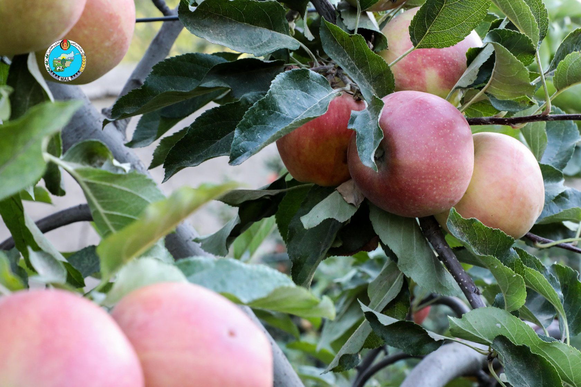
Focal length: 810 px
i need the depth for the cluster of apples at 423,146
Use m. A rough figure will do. 0.49
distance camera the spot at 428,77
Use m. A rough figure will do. 0.54
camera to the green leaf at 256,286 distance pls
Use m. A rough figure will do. 0.36
